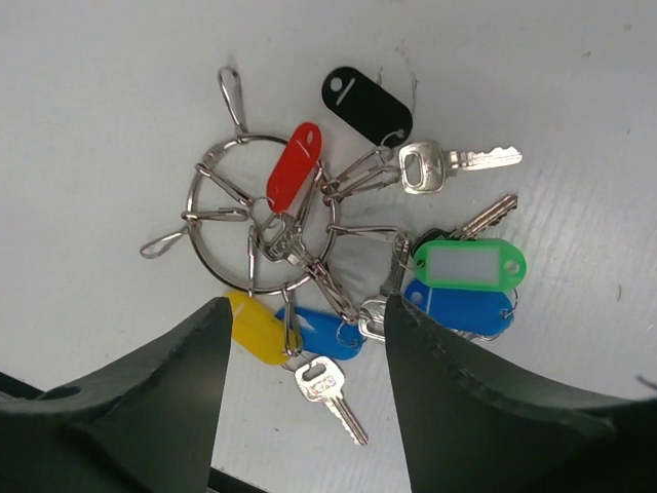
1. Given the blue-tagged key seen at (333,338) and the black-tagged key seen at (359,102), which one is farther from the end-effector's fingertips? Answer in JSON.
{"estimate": "black-tagged key"}
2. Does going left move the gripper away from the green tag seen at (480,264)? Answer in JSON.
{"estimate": true}
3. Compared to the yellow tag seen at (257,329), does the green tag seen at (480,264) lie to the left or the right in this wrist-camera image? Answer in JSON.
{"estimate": "right"}
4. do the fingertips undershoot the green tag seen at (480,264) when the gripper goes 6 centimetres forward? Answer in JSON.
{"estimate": false}
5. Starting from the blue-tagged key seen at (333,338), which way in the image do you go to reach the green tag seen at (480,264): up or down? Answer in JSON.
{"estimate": "up"}
